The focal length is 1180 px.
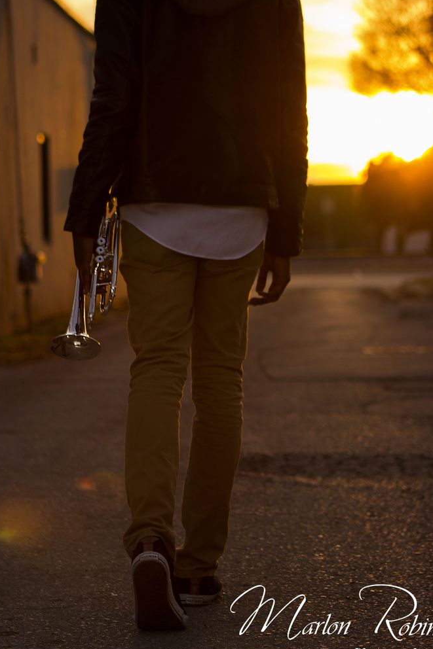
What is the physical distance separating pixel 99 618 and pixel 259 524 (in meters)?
1.09

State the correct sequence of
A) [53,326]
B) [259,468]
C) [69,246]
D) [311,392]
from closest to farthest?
1. [259,468]
2. [311,392]
3. [53,326]
4. [69,246]

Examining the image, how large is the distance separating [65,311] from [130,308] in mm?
13322

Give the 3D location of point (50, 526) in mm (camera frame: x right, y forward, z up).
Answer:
(-565, 3985, -686)

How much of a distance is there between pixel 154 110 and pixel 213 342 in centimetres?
62

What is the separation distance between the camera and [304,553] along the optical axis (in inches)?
142

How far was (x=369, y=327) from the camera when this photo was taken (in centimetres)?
1304

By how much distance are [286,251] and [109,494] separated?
159 cm

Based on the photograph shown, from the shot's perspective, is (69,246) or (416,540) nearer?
(416,540)

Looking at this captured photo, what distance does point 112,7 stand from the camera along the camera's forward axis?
2.93 meters

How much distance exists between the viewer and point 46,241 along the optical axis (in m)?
15.6

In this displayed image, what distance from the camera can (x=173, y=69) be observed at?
298cm

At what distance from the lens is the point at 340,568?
344 centimetres

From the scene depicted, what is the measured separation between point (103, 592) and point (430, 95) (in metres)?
25.6

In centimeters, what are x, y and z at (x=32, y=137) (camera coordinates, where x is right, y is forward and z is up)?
(-221, 1413, 226)

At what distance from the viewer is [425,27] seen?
89.7ft

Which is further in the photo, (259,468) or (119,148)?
(259,468)

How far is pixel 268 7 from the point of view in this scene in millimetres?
3085

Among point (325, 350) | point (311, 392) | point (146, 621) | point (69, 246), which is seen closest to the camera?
point (146, 621)

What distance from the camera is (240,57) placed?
304cm

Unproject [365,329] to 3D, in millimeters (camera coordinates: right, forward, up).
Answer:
(1613, 12755, -53)

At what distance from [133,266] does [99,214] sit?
16 cm

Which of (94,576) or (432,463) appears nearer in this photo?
(94,576)
